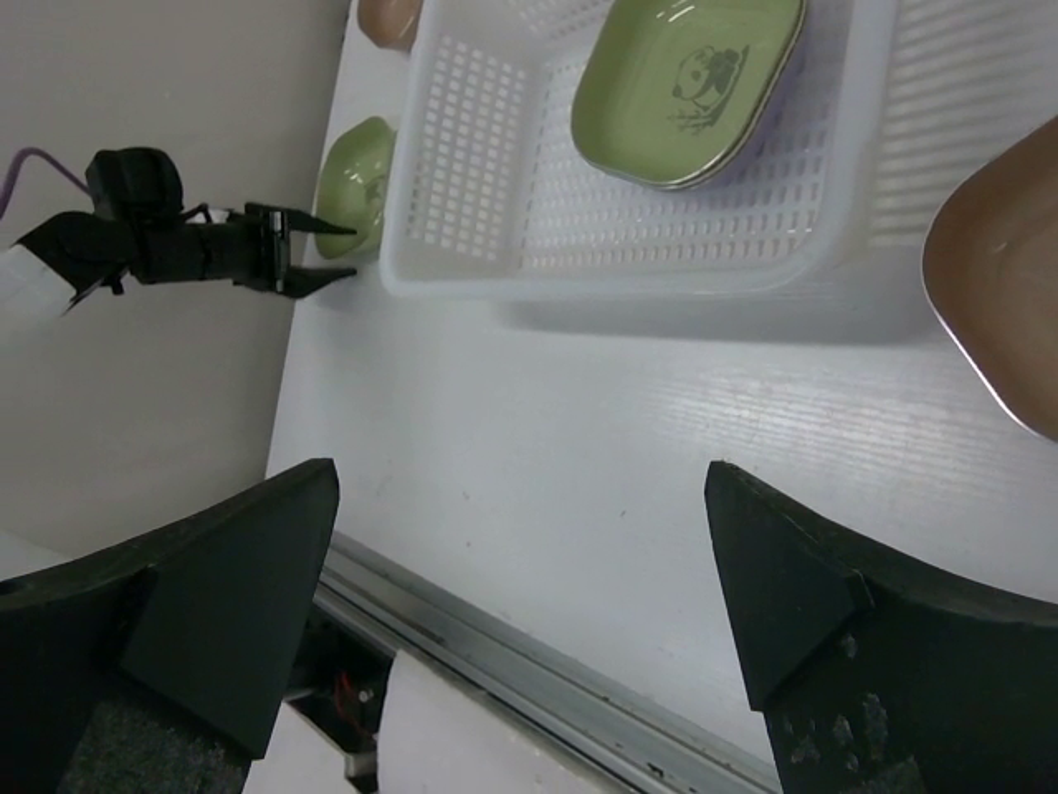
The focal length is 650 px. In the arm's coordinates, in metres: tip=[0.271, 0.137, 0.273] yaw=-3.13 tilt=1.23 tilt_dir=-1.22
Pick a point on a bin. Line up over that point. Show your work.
Bin: pixel (496, 166)
Going straight down, the gripper lands at: (884, 511)
Offset right in the picture ≈ -0.256 m
Offset up in the picture ≈ 0.288 m
Picture right, in the arm's axes = (cos(yaw), sin(yaw)) = (cos(-3.13), sin(-3.13)) = (-1.000, -0.012)
Picture up, in the arm's axes = (-sin(yaw), cos(yaw)) = (0.012, -1.000)
Move = offset right * picture right + offset up * picture up = -0.256 * (-1.000, -0.012) + 0.288 * (0.012, -1.000) = (0.259, -0.285) m
Goal = tip + move = (0.271, 0.137) + (0.259, -0.285) = (0.530, -0.148) m
Length of the move = sqrt(0.259^2 + (-0.285)^2) = 0.385 m
Lined up to begin with (within 0.02 m)? 0.385 >= 0.02, so no
